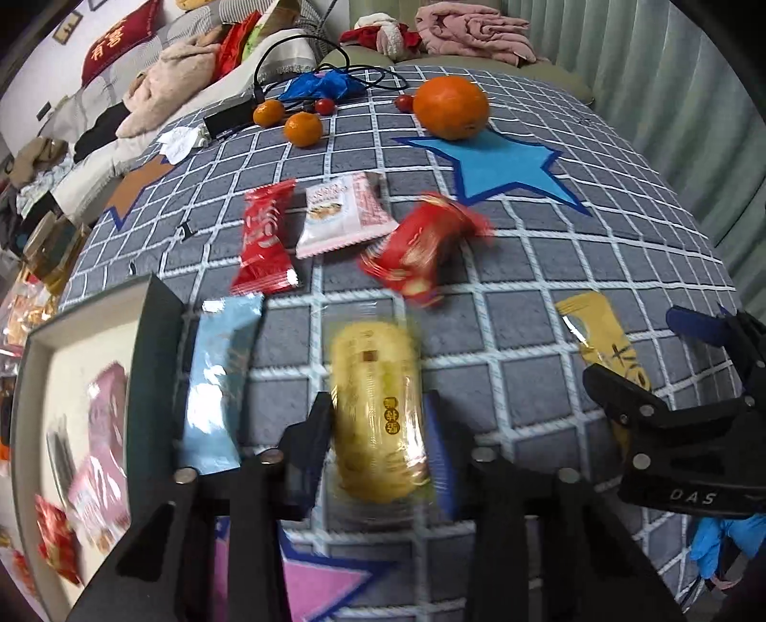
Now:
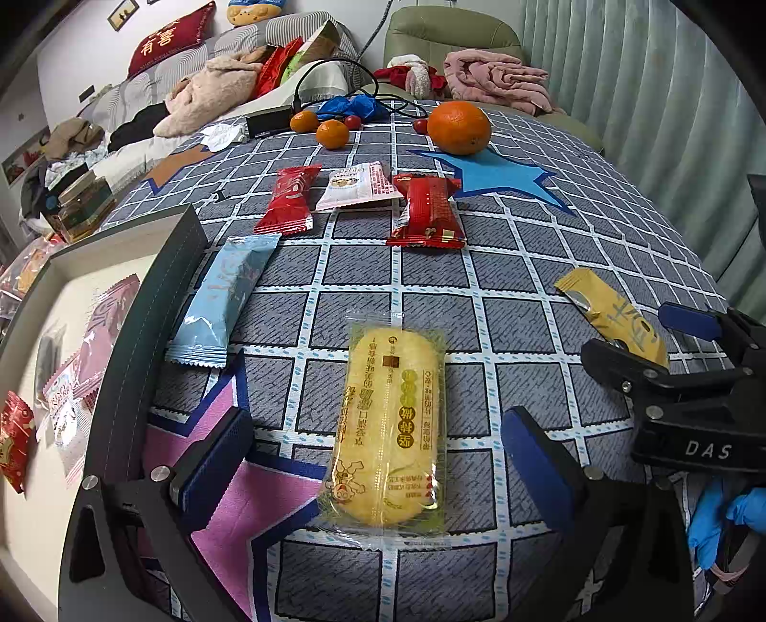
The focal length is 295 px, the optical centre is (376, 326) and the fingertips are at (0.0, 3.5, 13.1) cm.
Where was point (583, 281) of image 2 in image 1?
[592, 308]
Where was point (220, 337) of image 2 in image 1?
[228, 449]
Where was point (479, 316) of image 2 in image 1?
[497, 387]
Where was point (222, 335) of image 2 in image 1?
[230, 447]
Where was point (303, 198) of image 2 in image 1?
[280, 242]
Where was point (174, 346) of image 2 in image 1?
[186, 452]
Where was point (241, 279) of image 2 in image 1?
[230, 373]
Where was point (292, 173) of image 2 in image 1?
[262, 199]
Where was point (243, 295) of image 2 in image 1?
[238, 390]
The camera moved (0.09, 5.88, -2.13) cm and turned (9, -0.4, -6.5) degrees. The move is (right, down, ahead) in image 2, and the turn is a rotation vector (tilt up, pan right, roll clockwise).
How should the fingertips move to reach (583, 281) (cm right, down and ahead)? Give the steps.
Same point in image 1: (592, 308)
Lens distortion: too large to triangulate
Estimated depth: about 14.9 cm
Right of the camera: about 12.9 cm
Down from the camera: about -2.8 cm
From the fingertips = (right, down, depth) - fingertips = (12.9, -2.8, 14.9) - (0.0, 3.5, 13.1) = (12.9, -6.3, 1.8) cm
Is that point where the fingertips would close? no
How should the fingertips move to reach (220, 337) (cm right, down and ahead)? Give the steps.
Same point in image 1: (228, 449)
Lens distortion: too large to triangulate
Estimated depth: about 12.1 cm
Right of the camera: about -7.1 cm
Down from the camera: about 0.5 cm
From the fingertips = (right, down, depth) - fingertips = (-7.1, 0.5, 12.1) - (0.0, 3.5, 13.1) = (-7.1, -3.0, -1.0) cm
Is that point where the fingertips would close? no
